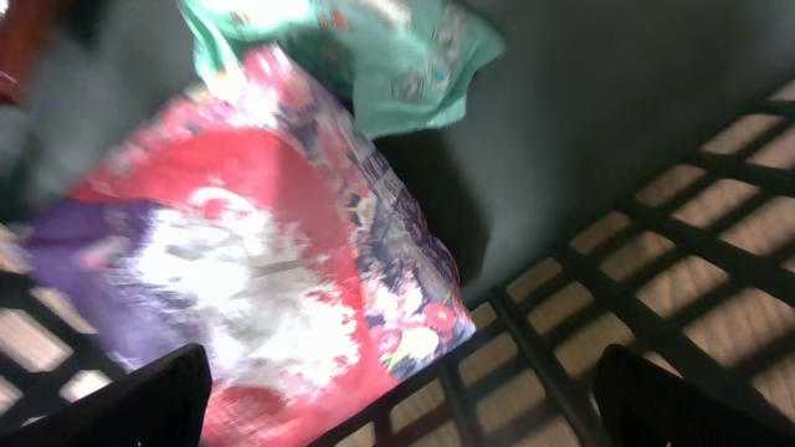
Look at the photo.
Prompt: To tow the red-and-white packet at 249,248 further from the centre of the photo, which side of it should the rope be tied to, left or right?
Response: left

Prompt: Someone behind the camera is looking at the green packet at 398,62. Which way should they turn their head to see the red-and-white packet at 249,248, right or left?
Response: left

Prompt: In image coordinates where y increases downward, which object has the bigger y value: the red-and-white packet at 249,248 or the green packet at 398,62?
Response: the red-and-white packet

